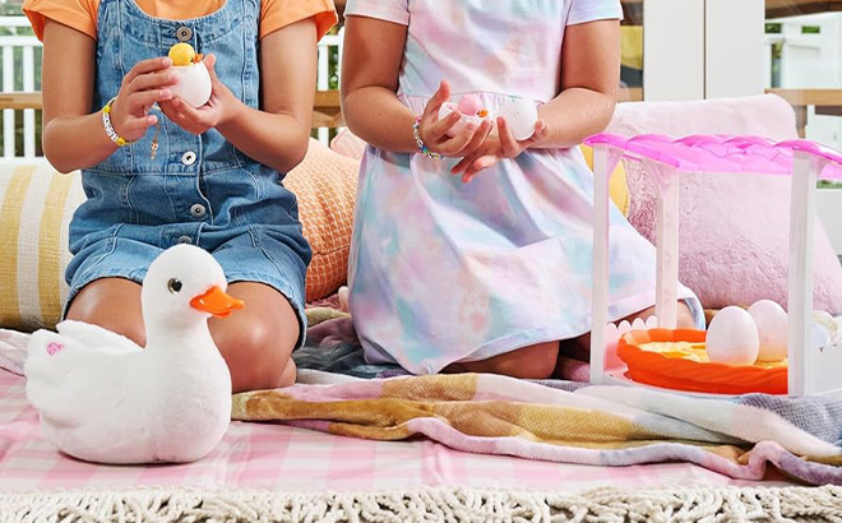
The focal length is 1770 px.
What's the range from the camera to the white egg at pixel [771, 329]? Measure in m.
1.989m
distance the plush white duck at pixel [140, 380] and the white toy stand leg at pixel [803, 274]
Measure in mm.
690mm
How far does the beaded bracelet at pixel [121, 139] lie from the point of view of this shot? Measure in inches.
79.1in
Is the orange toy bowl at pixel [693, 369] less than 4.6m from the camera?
yes
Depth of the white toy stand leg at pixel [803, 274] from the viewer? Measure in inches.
72.5in
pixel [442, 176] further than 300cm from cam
no
